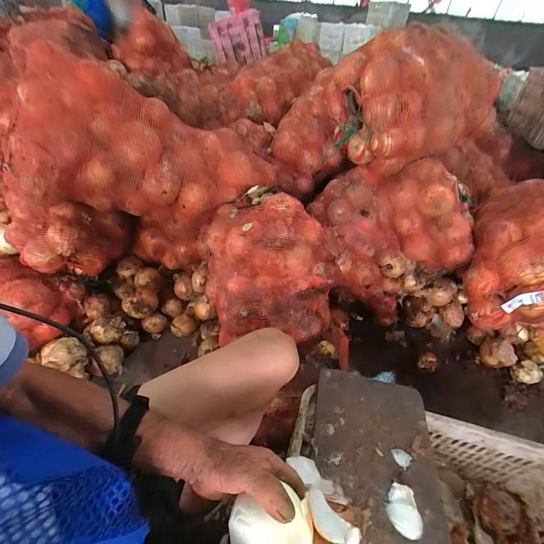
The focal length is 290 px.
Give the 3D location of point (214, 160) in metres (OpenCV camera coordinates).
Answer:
(-0.176, -0.341, 0.881)

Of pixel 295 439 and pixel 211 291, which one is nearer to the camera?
pixel 295 439

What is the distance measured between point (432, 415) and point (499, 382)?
536 mm

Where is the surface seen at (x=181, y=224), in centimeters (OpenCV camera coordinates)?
(-25.6, -13.5, 81.1)

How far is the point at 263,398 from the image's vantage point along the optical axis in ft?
1.464

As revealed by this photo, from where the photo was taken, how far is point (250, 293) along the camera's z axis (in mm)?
687

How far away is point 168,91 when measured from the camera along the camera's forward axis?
109.7cm

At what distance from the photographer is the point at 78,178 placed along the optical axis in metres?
0.669

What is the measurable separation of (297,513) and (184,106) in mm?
1239

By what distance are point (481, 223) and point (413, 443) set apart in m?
0.632

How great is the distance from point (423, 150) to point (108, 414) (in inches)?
35.79

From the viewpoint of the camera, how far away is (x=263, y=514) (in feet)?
0.933

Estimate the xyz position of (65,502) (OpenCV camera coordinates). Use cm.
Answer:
(-14.6, 16.3, 20.3)

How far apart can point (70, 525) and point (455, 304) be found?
1.127 metres

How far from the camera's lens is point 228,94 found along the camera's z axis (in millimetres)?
1197

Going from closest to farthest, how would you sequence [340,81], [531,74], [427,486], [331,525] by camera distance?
1. [331,525]
2. [427,486]
3. [340,81]
4. [531,74]

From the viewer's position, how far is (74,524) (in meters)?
0.208

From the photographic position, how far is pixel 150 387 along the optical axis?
1.392 feet

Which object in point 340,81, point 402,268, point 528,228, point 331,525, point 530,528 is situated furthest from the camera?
point 402,268

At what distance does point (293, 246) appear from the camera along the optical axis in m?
0.677

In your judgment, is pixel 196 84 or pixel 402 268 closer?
pixel 402 268

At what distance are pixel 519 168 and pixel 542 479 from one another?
147.1 cm

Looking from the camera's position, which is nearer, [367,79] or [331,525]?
[331,525]
